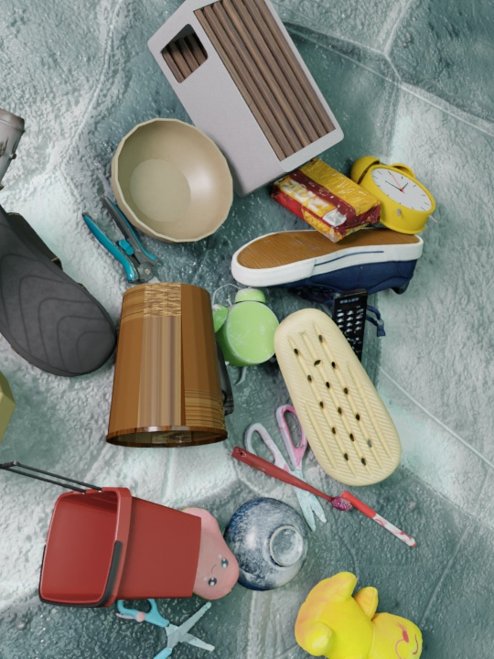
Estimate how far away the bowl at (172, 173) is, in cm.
102.0
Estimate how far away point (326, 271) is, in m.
1.07
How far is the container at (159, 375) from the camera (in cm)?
95.1
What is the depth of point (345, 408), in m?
1.06
